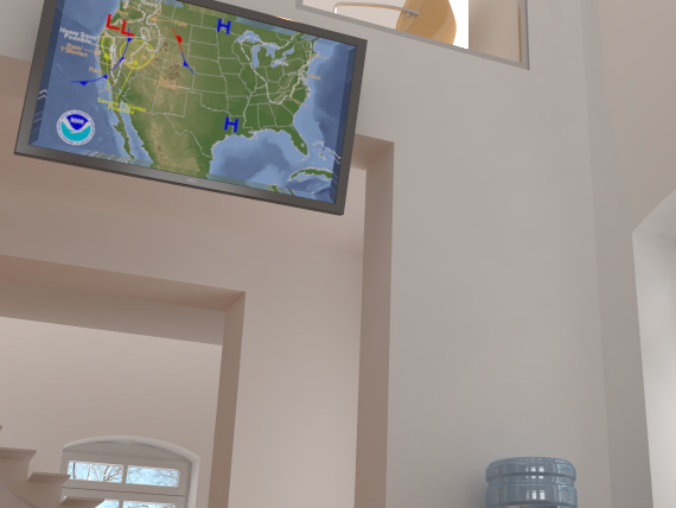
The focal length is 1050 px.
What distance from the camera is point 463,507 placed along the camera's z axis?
14.8 feet

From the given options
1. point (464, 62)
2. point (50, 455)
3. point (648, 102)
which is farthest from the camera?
point (50, 455)

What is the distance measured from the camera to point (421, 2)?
5356 millimetres

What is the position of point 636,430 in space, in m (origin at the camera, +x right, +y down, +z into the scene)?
(1.34, 0.79, 4.69)

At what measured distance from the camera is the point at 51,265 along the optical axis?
6.79m

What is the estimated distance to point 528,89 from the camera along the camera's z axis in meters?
5.40

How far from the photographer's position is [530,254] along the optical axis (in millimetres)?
5066

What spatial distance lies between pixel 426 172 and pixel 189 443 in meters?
6.42

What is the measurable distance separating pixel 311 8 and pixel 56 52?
51.6 inches

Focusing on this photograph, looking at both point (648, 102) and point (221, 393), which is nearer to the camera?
point (648, 102)

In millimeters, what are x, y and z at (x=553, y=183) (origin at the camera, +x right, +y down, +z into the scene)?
(1091, -356, 5259)

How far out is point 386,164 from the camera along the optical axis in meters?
5.04

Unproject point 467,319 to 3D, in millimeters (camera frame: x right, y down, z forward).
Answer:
(597, 302, 4821)

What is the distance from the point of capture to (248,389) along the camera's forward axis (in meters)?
6.93

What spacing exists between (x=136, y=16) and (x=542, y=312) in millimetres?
2287

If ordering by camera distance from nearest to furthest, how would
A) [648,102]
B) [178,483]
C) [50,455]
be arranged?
1. [648,102]
2. [50,455]
3. [178,483]

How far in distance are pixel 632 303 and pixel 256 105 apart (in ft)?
6.44

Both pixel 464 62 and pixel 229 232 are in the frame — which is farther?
pixel 229 232

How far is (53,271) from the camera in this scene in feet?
22.6

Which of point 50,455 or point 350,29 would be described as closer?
point 350,29

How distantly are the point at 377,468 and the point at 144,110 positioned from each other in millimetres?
1795

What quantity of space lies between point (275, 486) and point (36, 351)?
447cm

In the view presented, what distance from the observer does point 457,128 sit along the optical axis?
5.15 meters
